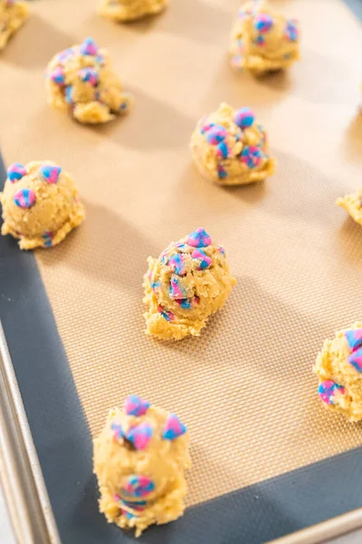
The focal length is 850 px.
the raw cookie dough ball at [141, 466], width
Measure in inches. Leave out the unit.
1.4

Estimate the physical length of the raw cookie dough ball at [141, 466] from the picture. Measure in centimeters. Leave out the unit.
5.0

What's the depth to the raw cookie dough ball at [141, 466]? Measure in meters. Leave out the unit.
0.307

